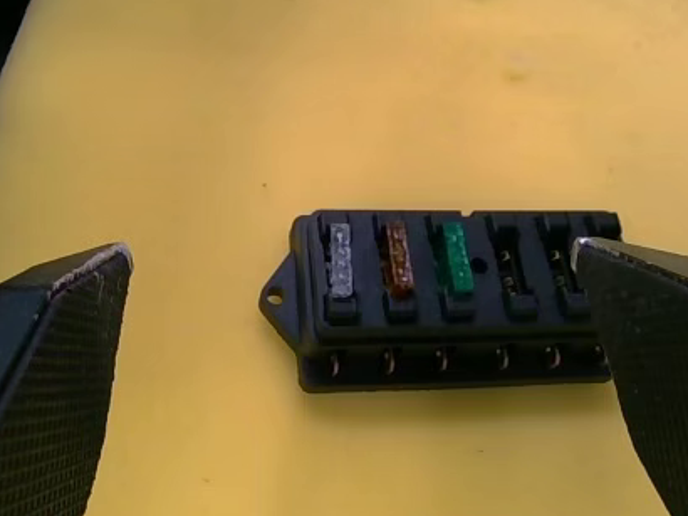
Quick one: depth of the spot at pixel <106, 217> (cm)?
Maybe 19.7 cm.

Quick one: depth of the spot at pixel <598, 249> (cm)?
Maybe 10.2 cm.

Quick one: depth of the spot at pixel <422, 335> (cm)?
Maybe 17.2 cm.

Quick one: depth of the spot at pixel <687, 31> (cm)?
Maybe 28.2 cm.

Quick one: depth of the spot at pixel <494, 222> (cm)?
Maybe 18.4 cm.

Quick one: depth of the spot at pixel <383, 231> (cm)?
Maybe 17.7 cm.

